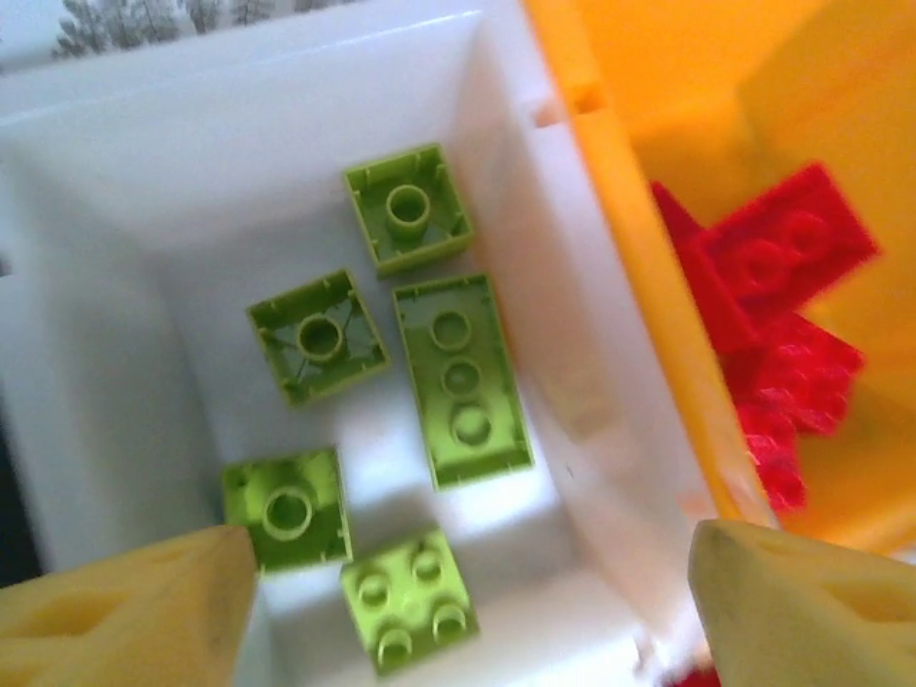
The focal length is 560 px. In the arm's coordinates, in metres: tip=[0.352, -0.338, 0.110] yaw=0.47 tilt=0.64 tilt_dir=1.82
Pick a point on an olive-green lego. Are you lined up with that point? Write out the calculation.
Olive-green lego: at (465, 392)
Where the gripper would land if it went straight down: (427, 496)
Gap right in the image ≈ 0.011 m
Gap up in the image ≈ 0.033 m
Image right, in the arm's axes = (cos(yaw), sin(yaw)) = (cos(0.47), sin(0.47)) = (0.892, 0.453)
Image up, in the arm's axes = (-sin(yaw), cos(yaw)) = (-0.453, 0.892)
Move = gap right × image right + gap up × image up = 0.011 × (0.892, 0.453) + 0.033 × (-0.453, 0.892) = (-0.005, 0.034) m
New position = tip + move = (0.352, -0.338) + (-0.005, 0.034) = (0.347, -0.304) m
Distance to move = √((-0.005)² + 0.034²) = 0.034 m
Lined up (within 0.02 m)? 0.034 ≥ 0.02, so no
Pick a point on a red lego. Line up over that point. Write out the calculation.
Red lego: at (787, 246)
Where the gripper would land if it went straight down: (427, 496)
Gap right in the image ≈ 0.092 m
Gap up in the image ≈ 0.068 m
Image right, in the arm's axes = (cos(yaw), sin(yaw)) = (cos(0.47), sin(0.47)) = (0.892, 0.453)
Image up, in the arm's axes = (-sin(yaw), cos(yaw)) = (-0.453, 0.892)
Move = gap right × image right + gap up × image up = 0.092 × (0.892, 0.453) + 0.068 × (-0.453, 0.892) = (0.051, 0.102) m
New position = tip + move = (0.352, -0.338) + (0.051, 0.102) = (0.403, -0.236) m
Distance to move = √(0.051² + 0.102²) = 0.114 m
Lined up before the move (within 0.02 m)? 0.114 ≥ 0.02, so no
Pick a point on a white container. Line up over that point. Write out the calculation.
White container: at (173, 189)
Where the gripper would land if it went straight down: (427, 496)
Gap right in the image ≈ -0.069 m
Gap up in the image ≈ 0.082 m
Image right, in the arm's axes = (cos(yaw), sin(yaw)) = (cos(0.47), sin(0.47)) = (0.892, 0.453)
Image up, in the arm's axes = (-sin(yaw), cos(yaw)) = (-0.453, 0.892)
Move = gap right × image right + gap up × image up = -0.069 × (0.892, 0.453) + 0.082 × (-0.453, 0.892) = (-0.099, 0.042) m
New position = tip + move = (0.352, -0.338) + (-0.099, 0.042) = (0.253, -0.296) m
Distance to move = √((-0.099)² + 0.042²) = 0.108 m
Lined up before the move (within 0.02 m)? 0.108 ≥ 0.02, so no
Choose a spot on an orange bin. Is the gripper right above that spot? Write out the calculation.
Orange bin: at (707, 99)
Where the gripper would land if it went straight down: (427, 496)
Gap right in the image ≈ 0.103 m
Gap up in the image ≈ 0.142 m
Image right, in the arm's axes = (cos(yaw), sin(yaw)) = (cos(0.47), sin(0.47)) = (0.892, 0.453)
Image up, in the arm's axes = (-sin(yaw), cos(yaw)) = (-0.453, 0.892)
Move = gap right × image right + gap up × image up = 0.103 × (0.892, 0.453) + 0.142 × (-0.453, 0.892) = (0.028, 0.173) m
New position = tip + move = (0.352, -0.338) + (0.028, 0.173) = (0.380, -0.165) m
Distance to move = √(0.028² + 0.173²) = 0.175 m
Lined up (within 0.02 m)? 0.175 ≥ 0.02, so no
